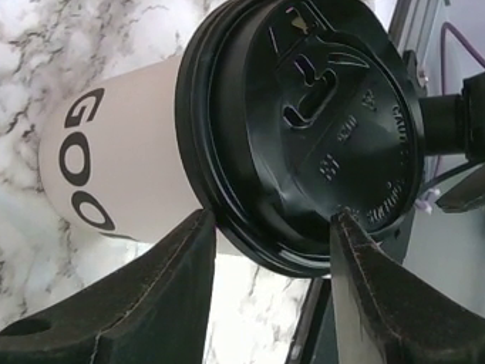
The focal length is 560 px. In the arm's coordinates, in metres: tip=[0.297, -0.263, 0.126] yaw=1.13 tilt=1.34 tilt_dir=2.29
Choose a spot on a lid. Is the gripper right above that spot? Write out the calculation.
Lid: pixel (302, 113)
Spot straight below the gripper: (271, 224)
Offset right in the picture: about 0.005 m
Offset up in the picture: about 0.031 m
Picture right, in the arm's axes = (cos(yaw), sin(yaw)) = (cos(1.13), sin(1.13)) = (0.427, 0.904)
Picture up, in the arm's axes = (-sin(yaw), cos(yaw)) = (-0.904, 0.427)
Move = offset right * picture right + offset up * picture up = 0.005 * (0.427, 0.904) + 0.031 * (-0.904, 0.427) = (-0.026, 0.018) m
Goal = tip + move = (0.297, -0.263) + (-0.026, 0.018) = (0.271, -0.245) m
Distance to move = sqrt((-0.026)^2 + 0.018^2) = 0.032 m
Lined up (within 0.02 m)? 0.032 >= 0.02, so no
